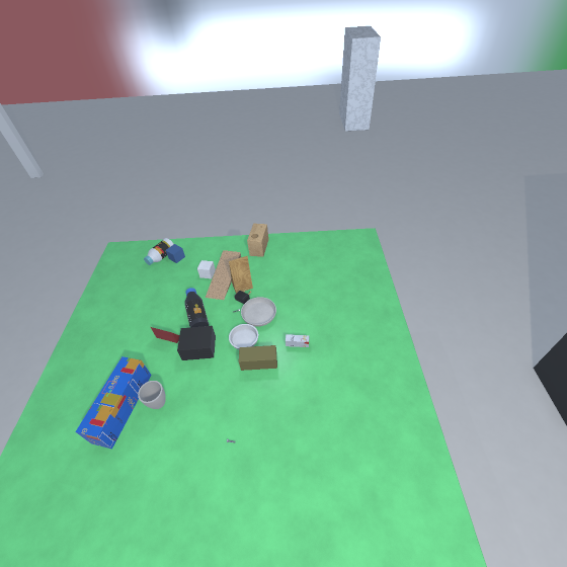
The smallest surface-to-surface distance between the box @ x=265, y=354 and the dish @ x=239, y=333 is 12 mm.
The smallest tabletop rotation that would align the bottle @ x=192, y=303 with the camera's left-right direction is 70 degrees.
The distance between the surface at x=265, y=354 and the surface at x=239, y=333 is 128 mm.
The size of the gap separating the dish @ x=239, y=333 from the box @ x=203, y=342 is 39 mm.
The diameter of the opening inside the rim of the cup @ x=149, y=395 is 48 mm.
